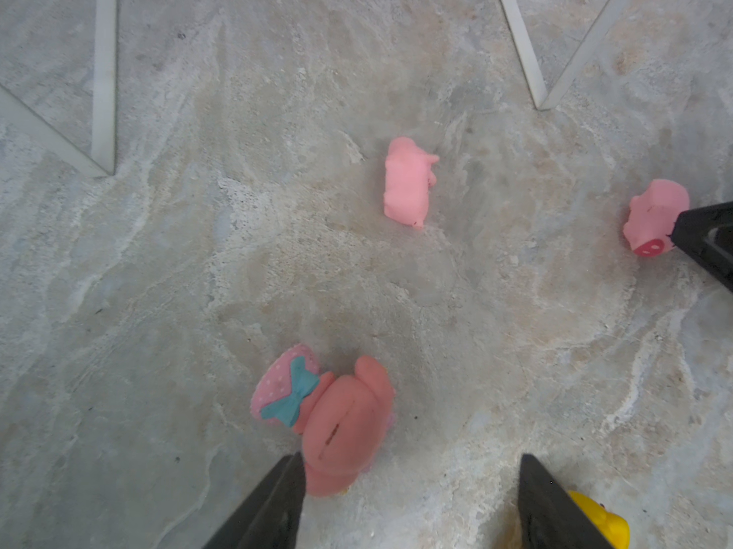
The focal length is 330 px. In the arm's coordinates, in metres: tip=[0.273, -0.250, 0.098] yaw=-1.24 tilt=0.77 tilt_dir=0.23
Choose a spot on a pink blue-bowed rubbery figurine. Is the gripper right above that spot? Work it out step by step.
Pink blue-bowed rubbery figurine: pixel (338, 411)
Spot straight below the gripper: (394, 431)
Gap right in the picture ≈ -0.026 m
Gap up in the picture ≈ 0.011 m
Picture right, in the arm's axes = (cos(yaw), sin(yaw)) = (cos(-1.24), sin(-1.24)) = (0.325, -0.946)
Picture up, in the arm's axes = (-sin(yaw), cos(yaw)) = (0.946, 0.325)
Move = gap right × picture right + gap up × picture up = -0.026 × (0.325, -0.946) + 0.011 × (0.946, 0.325) = (0.002, 0.028) m
Goal = tip + move = (0.273, -0.250) + (0.002, 0.028) = (0.275, -0.222) m
Length of the move = √(0.002² + 0.028²) = 0.028 m
Lined up (within 0.02 m)? 0.028 ≥ 0.02, so no
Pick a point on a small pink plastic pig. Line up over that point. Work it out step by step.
Small pink plastic pig: pixel (660, 204)
Spot straight below the gripper: (394, 431)
Gap right in the picture ≈ 0.154 m
Gap up in the picture ≈ 0.116 m
Picture right, in the arm's axes = (cos(yaw), sin(yaw)) = (cos(-1.24), sin(-1.24)) = (0.325, -0.946)
Picture up, in the arm's axes = (-sin(yaw), cos(yaw)) = (0.946, 0.325)
Move = gap right × picture right + gap up × picture up = 0.154 × (0.325, -0.946) + 0.116 × (0.946, 0.325) = (0.160, -0.108) m
Goal = tip + move = (0.273, -0.250) + (0.160, -0.108) = (0.433, -0.358) m
Length of the move = √(0.160² + (-0.108)²) = 0.193 m
Lined up before the move (within 0.02 m)? 0.193 ≥ 0.02, so no
